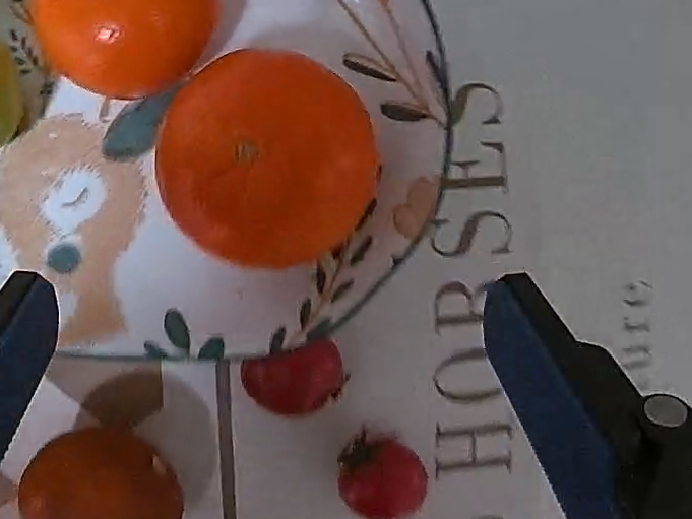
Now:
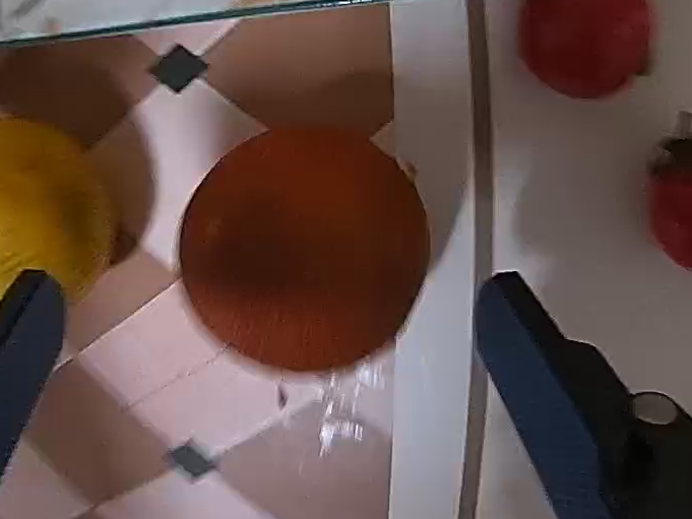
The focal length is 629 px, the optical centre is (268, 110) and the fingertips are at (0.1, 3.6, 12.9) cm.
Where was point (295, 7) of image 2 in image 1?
[82, 358]
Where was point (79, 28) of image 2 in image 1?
out of view
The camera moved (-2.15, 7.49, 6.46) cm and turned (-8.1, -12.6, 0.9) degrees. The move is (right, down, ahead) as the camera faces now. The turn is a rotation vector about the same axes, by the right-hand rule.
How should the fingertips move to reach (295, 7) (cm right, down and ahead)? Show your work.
In image 1: (82, 358)
Lens distortion: too large to triangulate
Estimated depth ≈ 13.9 cm
Right of the camera = (x - centre x) · depth / focal length = (295 - 268) · 13.9 / 629 = 0.6 cm
Down from the camera = (y - centre y) · depth / focal length = (7 - 110) · 13.9 / 629 = -2.3 cm
From the fingertips = (right, down, depth) - fingertips = (0.6, -2.3, 13.9) - (0.1, 3.6, 12.9) = (0.5, -5.9, 1.0) cm
If I closed now, would that point be between the fingertips? no
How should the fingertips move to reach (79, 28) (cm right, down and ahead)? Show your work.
In image 1: out of view, so can't triangulate
Estimated depth ≈ 15.8 cm
Right of the camera ≈ -4.9 cm
Down from the camera ≈ -2.1 cm
From the fingertips = (right, down, depth) - fingertips = (-4.9, -2.1, 15.8) - (0.1, 3.6, 12.9) = (-5.0, -5.7, 2.9) cm
If I closed now, would that point be between the fingertips? no
